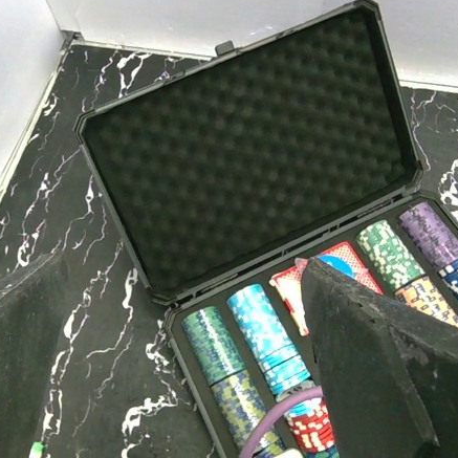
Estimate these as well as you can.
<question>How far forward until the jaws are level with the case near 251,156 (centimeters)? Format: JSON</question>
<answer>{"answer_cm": 26.9}</answer>
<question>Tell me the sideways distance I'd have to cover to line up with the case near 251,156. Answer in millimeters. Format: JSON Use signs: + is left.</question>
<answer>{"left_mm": -68}</answer>
